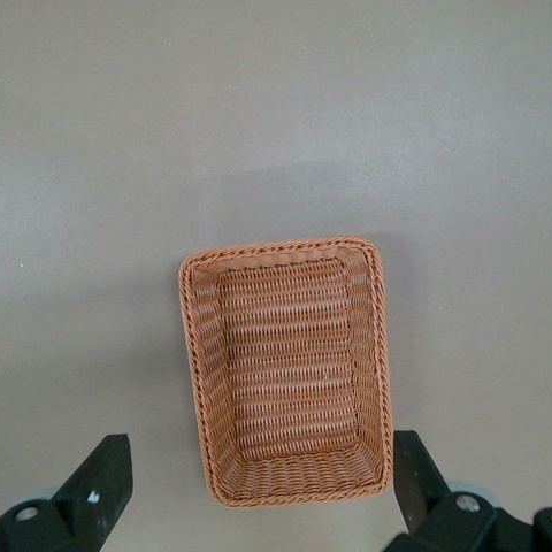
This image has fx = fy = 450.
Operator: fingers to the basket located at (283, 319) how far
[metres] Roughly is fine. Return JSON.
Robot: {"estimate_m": 0.43}
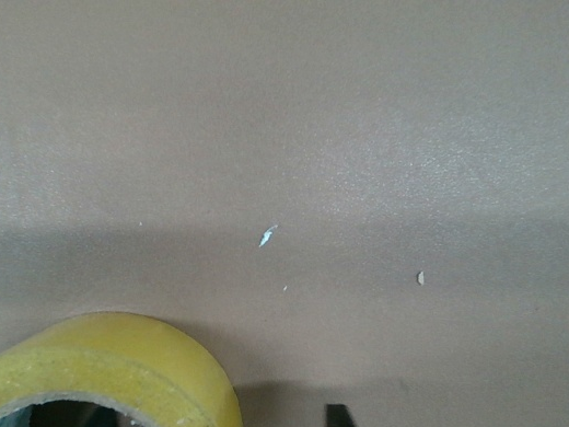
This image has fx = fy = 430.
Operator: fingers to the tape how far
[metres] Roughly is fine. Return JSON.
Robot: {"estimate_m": 0.06}
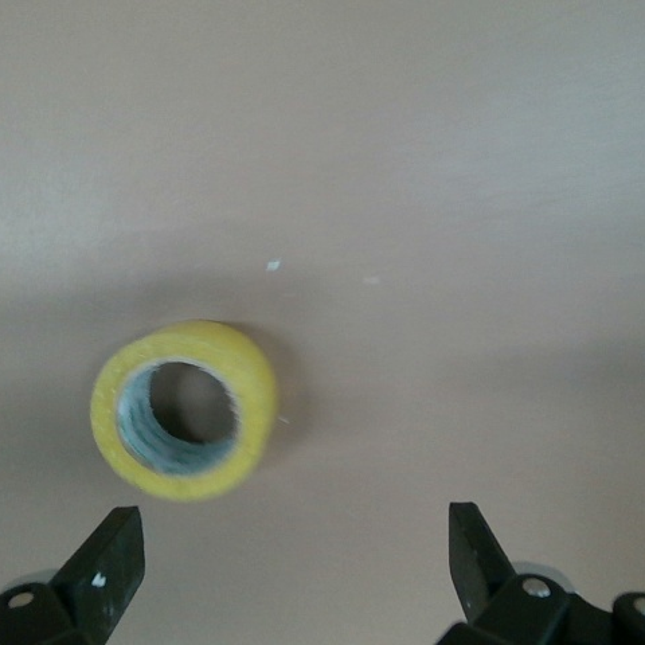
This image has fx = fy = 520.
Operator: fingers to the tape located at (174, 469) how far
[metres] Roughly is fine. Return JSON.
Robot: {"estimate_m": 0.18}
